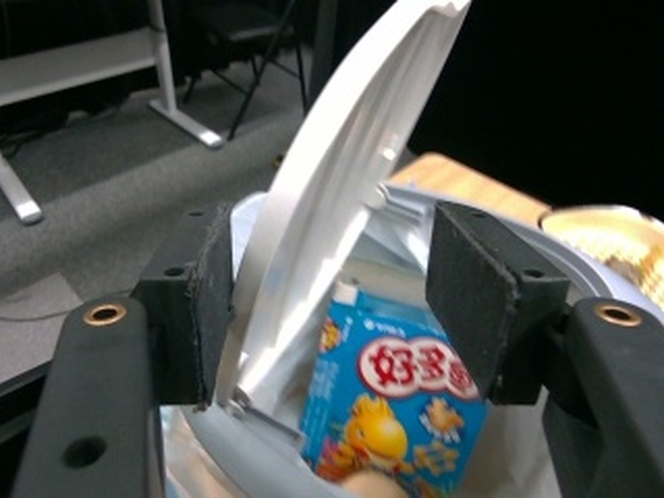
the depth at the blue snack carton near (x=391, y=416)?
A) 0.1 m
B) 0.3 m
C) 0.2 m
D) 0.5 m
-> B
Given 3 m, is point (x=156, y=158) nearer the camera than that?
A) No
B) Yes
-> B
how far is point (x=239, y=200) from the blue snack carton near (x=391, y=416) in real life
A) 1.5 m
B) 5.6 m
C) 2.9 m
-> A
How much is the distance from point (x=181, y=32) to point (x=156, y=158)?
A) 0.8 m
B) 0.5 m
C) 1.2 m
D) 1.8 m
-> A
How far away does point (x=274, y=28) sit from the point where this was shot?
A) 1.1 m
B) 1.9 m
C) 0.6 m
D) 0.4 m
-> B
